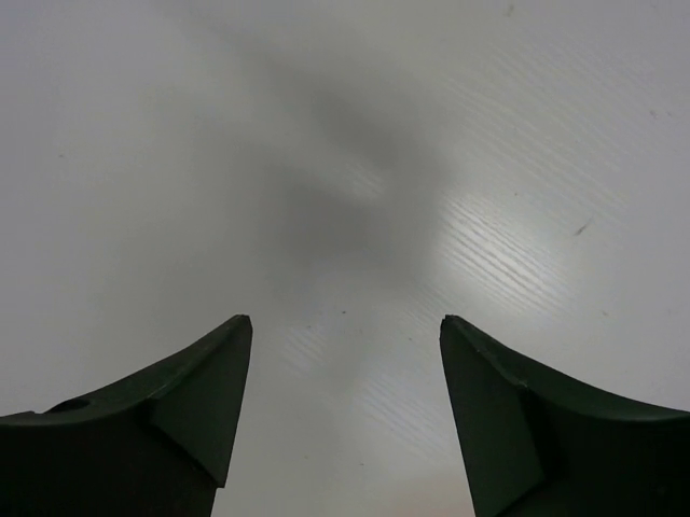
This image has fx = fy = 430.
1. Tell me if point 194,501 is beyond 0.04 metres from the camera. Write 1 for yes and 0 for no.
1
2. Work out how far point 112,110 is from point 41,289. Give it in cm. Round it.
It comes to 14 centimetres.
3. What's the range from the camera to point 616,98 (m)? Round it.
The camera is 0.24 metres from point 616,98.
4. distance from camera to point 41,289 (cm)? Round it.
Looks like 31 centimetres.
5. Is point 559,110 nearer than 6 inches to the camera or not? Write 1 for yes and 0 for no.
0
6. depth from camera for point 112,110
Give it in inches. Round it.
That's 11 inches.
